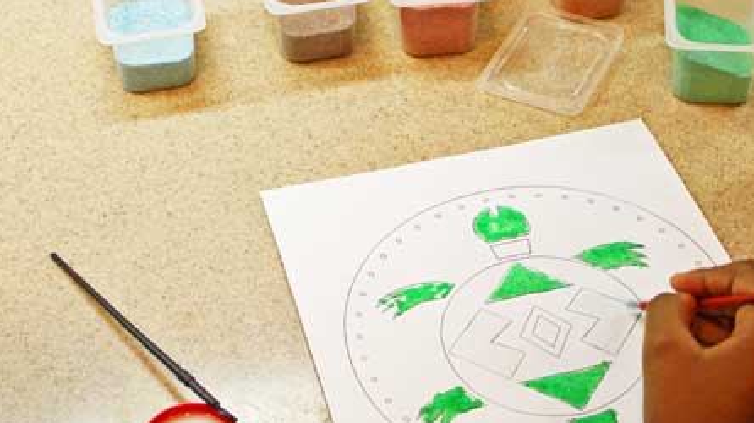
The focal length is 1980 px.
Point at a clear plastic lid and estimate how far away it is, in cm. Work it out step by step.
Position in the image: (553, 61)
Endpoints: (479, 83), (621, 41)
Size in the image = √((621 − 479)² + (83 − 41)²) = 148 px
Physical size ≈ 8.7 cm
Distance from the camera = focal length × physical size ÷ size in the image = 1980 × 8.7 ÷ 148 = 116.4 cm
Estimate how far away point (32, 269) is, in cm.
104.4
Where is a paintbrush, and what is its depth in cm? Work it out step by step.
Position in the image: (146, 342)
Endpoints: (51, 254), (235, 422)
Size in the image = √((235 − 51)² + (422 − 254)²) = 249 px
Physical size ≈ 12.3 cm
Distance from the camera = focal length × physical size ÷ size in the image = 1980 × 12.3 ÷ 249 = 97.8 cm
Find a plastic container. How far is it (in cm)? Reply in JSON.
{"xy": [726, 10], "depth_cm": 118.7}
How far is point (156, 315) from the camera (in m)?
1.018
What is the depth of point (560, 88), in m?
1.140
